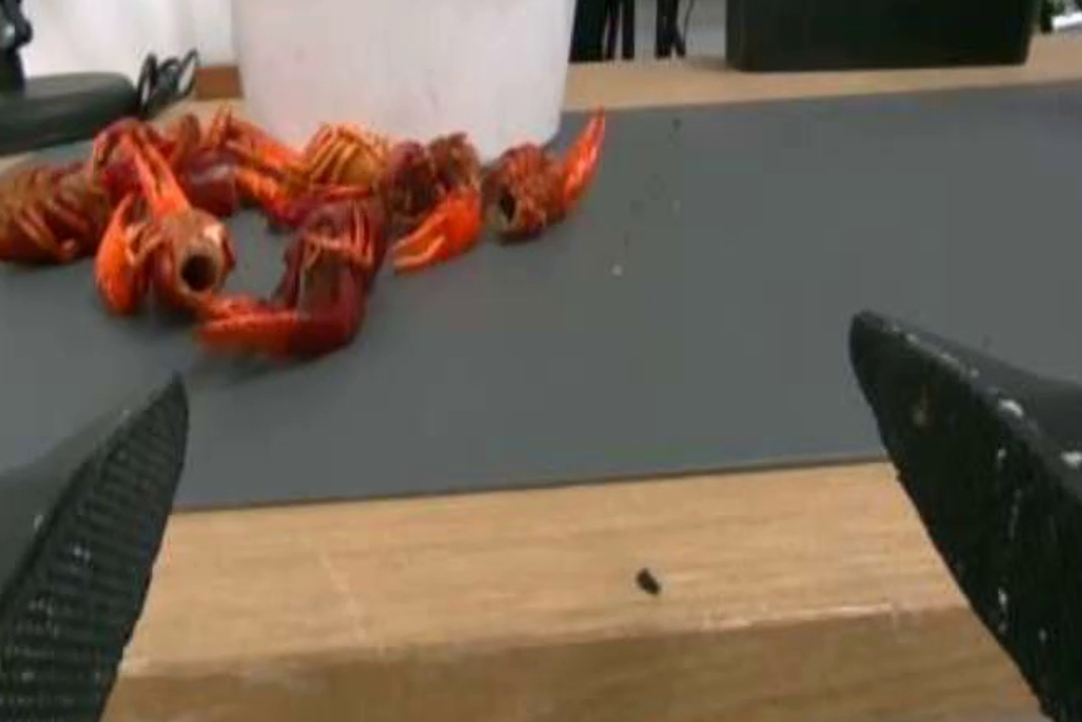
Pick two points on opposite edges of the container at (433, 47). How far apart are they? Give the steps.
Physical size ≈ 18.3 cm
Endpoints: (236, 57), (570, 41)
Apparent size = √((570 - 236)² + (57 - 41)²) = 334 px
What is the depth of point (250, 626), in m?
0.154
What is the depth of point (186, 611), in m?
0.159
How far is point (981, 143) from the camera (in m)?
0.425
